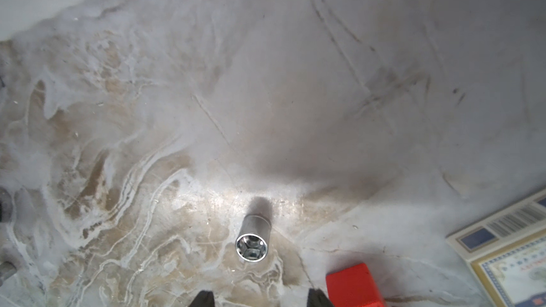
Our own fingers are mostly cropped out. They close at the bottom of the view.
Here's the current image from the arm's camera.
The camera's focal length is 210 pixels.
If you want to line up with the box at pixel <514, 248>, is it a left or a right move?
right

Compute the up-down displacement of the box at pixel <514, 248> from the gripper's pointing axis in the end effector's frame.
1.1 cm up

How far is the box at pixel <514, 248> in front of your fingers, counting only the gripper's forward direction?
approximately 1.9 cm

